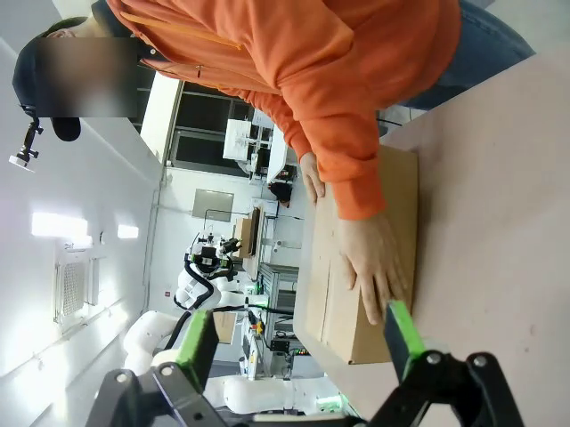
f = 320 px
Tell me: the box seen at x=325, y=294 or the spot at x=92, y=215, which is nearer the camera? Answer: The nearer one is the box seen at x=325, y=294.
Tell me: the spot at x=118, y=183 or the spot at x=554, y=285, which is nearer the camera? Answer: The nearer one is the spot at x=554, y=285.
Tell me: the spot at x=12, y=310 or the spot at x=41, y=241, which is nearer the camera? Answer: The nearer one is the spot at x=12, y=310.
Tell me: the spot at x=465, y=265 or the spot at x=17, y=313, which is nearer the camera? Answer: The nearer one is the spot at x=465, y=265.
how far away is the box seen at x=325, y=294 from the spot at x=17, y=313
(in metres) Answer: About 2.30 m apart.
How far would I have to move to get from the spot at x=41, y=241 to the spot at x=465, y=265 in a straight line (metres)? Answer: About 2.68 m apart.
